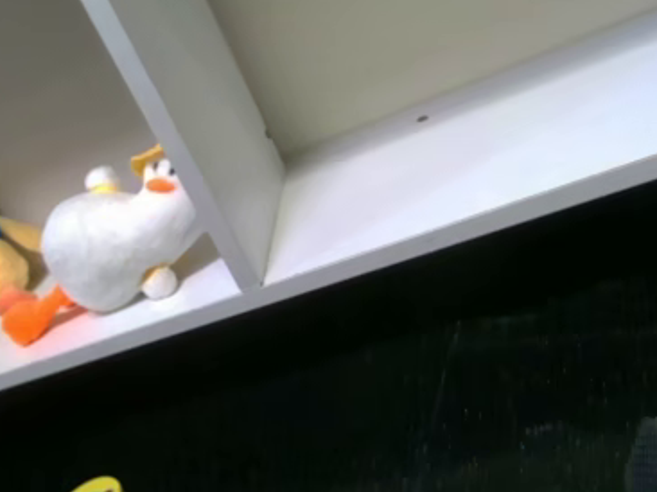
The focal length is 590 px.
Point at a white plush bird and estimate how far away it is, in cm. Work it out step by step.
Location: (119, 234)
Edges: (73, 198), (114, 309)
Apparent size = sqrt((114 - 73)**2 + (309 - 198)**2) = 118 px
Actual size ~ 7.4 cm
Depth = focal length * actual size / apparent size = 590 * 7.4 / 118 = 37.0 cm
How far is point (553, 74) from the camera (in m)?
0.39
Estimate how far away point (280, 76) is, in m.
0.46
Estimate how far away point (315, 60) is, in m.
0.45
